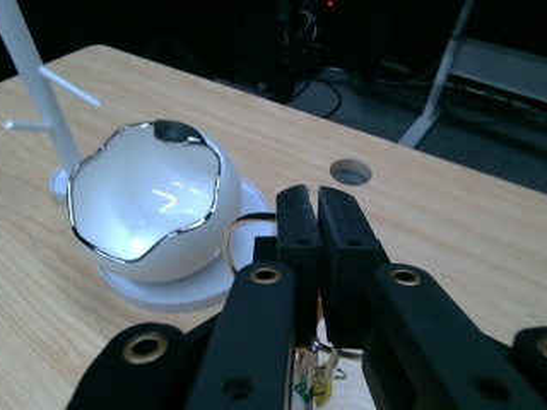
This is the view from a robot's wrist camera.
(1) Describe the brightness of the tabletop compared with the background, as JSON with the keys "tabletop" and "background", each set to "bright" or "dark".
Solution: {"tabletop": "bright", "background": "dark"}
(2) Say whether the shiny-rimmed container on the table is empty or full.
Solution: Empty
(3) Could you figure out which of the spot at pixel [161, 229] and the spot at pixel [508, 135] is farther away?
Solution: the spot at pixel [508, 135]
(4) What is the distance between the camera and the spot at pixel [407, 217], in cm? Round it.
Solution: 39 cm
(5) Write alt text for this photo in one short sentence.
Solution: A black gripper reaches over a wooden table beside a white cup with a wavy silver rim.
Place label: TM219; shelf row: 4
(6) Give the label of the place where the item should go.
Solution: TM219
(7) How far into the scene is the point at [151, 200], counting from the camera, in cm? Round it.
Solution: 35 cm
(8) Taking depth into account, what's the distance between the point at [151, 200] and the spot at pixel [161, 229], in cm? Round it.
Solution: 3 cm
